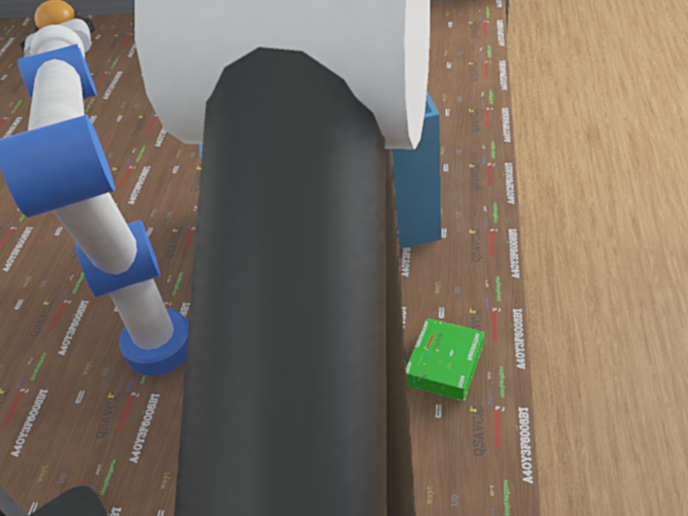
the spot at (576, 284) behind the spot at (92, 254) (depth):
43.2 inches
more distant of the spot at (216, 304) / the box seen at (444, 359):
the box seen at (444, 359)
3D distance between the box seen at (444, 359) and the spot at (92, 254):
16.7 inches
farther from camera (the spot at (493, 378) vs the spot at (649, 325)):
the spot at (649, 325)
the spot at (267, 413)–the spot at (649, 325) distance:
68.2 inches
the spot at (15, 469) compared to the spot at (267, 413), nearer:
the spot at (267, 413)
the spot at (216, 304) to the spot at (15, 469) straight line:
31.1 inches
